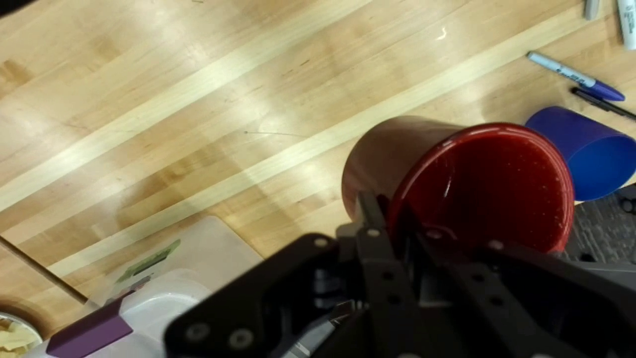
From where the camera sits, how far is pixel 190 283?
14.53 inches

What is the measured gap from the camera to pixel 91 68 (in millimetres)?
389

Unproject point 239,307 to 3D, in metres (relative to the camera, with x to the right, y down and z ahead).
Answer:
(-0.020, 0.031, 0.090)

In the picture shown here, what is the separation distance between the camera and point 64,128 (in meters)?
0.425

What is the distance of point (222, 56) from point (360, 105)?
0.534 ft

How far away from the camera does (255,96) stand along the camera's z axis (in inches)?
16.36

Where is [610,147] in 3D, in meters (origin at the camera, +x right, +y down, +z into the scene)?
(0.314, -0.034, 0.393)

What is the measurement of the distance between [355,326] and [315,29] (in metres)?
0.349

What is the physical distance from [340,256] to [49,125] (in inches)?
17.56

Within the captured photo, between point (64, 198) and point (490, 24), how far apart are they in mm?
558

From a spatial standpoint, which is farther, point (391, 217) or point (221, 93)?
point (221, 93)

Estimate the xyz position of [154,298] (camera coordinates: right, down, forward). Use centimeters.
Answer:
(-16.2, 11.8, 36.0)

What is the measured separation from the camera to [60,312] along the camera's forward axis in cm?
60.6

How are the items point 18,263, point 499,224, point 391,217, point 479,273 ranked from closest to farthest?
point 479,273, point 391,217, point 499,224, point 18,263

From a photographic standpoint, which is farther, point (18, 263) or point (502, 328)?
point (18, 263)

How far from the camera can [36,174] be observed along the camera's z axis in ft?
1.499

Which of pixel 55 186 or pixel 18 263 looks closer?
pixel 55 186

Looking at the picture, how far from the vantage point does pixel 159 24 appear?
1.207ft

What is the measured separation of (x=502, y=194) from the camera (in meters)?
0.192

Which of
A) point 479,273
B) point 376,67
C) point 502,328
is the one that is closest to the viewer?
point 502,328

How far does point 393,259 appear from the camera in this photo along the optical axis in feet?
0.347

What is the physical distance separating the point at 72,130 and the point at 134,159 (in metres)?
0.072

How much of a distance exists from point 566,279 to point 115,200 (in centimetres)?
51.1
